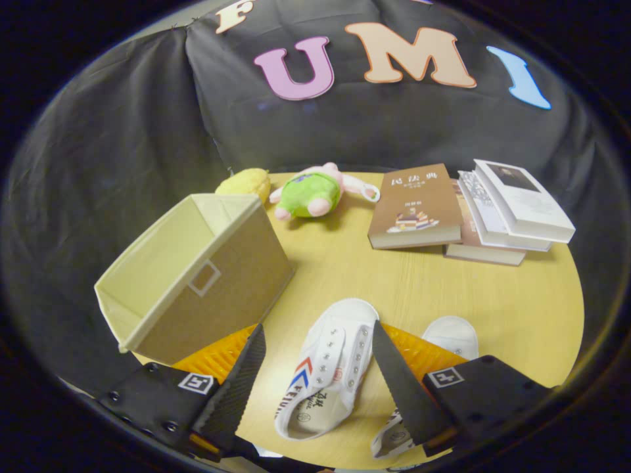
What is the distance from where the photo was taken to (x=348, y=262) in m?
0.380

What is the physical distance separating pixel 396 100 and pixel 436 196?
0.439m

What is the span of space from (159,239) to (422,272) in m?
0.469

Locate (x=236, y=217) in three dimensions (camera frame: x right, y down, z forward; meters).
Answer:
(-0.098, -0.027, 0.254)

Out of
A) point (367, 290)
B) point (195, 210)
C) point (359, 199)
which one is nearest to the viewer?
point (367, 290)

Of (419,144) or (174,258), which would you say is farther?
(419,144)

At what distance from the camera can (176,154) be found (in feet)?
2.360

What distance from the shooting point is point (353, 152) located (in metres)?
0.732

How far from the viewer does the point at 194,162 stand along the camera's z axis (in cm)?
81.8

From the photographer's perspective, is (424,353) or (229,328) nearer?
(424,353)

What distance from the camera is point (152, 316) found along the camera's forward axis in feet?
0.512

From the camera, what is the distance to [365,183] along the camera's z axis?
0.461 meters

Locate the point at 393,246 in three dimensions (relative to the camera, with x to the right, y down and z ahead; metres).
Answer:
(0.137, 0.018, 0.363)

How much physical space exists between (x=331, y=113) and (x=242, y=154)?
467 mm

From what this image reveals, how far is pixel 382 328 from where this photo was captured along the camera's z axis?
0.417ft

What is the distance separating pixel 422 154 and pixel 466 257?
49.4 cm

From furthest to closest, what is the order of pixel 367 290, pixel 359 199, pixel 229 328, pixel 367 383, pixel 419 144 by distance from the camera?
pixel 419 144, pixel 359 199, pixel 367 290, pixel 229 328, pixel 367 383

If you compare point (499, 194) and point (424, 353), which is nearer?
point (424, 353)

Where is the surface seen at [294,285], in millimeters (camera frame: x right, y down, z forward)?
(-37, 98, 369)

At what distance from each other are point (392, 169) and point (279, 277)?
62.1 cm

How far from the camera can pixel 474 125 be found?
44.7cm

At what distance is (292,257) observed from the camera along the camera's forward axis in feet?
1.385

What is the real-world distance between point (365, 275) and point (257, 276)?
17.6 centimetres
